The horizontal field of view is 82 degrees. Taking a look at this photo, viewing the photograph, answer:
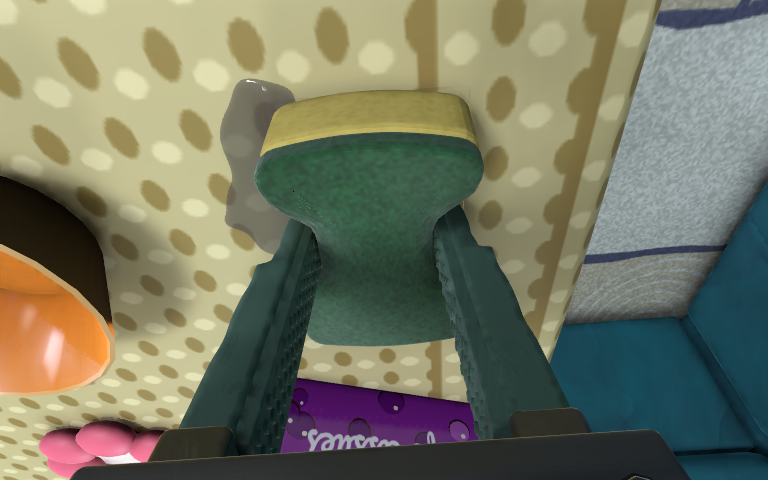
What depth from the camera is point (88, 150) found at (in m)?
0.15

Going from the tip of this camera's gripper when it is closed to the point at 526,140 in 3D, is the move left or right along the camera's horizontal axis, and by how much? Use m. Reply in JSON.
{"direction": "right", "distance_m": 0.052}

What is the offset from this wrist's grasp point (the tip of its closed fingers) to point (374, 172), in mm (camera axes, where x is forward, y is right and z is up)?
(-47, 0, 13)

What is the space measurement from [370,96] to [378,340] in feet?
0.32

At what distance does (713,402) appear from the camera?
31.11 inches

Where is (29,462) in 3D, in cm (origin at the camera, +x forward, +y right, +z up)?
(34.3, -27.5, -17.2)

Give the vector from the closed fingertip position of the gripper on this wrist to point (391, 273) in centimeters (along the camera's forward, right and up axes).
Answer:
(-1.8, 0.5, -1.6)

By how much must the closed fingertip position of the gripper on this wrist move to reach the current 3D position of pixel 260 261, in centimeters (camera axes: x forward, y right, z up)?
(2.3, -5.1, -1.4)

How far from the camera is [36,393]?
7.37 inches

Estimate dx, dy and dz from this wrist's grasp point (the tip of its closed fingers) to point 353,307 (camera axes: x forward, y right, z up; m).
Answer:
(-0.004, -0.008, -0.030)

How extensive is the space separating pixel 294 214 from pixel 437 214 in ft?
0.14

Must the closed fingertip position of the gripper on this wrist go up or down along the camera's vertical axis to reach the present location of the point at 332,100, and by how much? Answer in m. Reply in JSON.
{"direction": "up", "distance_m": 0.037}

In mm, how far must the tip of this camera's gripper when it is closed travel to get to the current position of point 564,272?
93

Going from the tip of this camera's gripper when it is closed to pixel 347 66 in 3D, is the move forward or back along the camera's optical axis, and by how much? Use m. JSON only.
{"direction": "back", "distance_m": 0.035}

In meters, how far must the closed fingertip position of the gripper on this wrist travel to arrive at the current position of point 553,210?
0.07

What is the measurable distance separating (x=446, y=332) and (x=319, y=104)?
0.327ft

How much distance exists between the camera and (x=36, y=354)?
19.2 cm

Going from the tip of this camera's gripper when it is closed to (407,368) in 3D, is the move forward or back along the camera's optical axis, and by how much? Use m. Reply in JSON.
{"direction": "forward", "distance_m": 0.089}

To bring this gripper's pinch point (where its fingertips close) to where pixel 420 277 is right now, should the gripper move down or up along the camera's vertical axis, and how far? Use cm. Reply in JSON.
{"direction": "down", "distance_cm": 1.8}

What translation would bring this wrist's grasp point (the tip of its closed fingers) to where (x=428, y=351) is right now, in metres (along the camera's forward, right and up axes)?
(0.077, 0.028, -0.067)
